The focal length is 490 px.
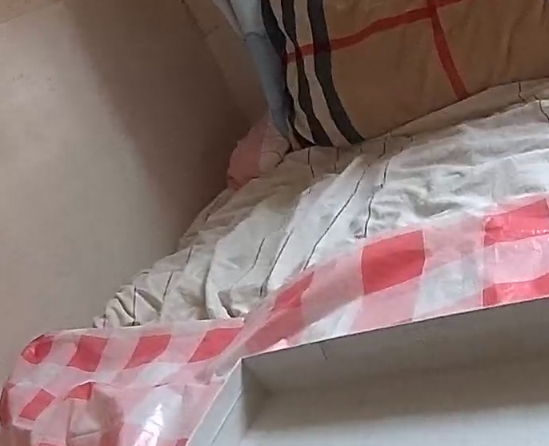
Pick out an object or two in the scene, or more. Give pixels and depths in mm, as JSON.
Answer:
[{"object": "shallow white box", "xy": [490, 410], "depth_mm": 209}]

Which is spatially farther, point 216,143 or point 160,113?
point 216,143

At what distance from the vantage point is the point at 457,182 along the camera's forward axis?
1.763 ft

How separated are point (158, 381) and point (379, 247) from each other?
0.865 ft

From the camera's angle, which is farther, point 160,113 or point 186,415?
point 160,113

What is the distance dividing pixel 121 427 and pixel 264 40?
788 millimetres

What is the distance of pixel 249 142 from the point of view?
3.376 ft

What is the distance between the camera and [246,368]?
340 mm

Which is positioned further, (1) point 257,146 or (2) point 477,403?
(1) point 257,146

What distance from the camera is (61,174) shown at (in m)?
0.900

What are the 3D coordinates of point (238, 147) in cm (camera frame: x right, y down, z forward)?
(-8.2, -16.2, 105.0)

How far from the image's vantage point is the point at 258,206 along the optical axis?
0.877 meters

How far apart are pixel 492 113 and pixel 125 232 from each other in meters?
0.701

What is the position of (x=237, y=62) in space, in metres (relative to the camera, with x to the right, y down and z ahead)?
(-0.114, -0.419, 1.239)

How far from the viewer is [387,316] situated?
0.364 metres

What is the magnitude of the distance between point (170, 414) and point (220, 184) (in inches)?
33.66

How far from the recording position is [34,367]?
24.94 inches

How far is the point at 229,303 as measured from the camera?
1.993 feet
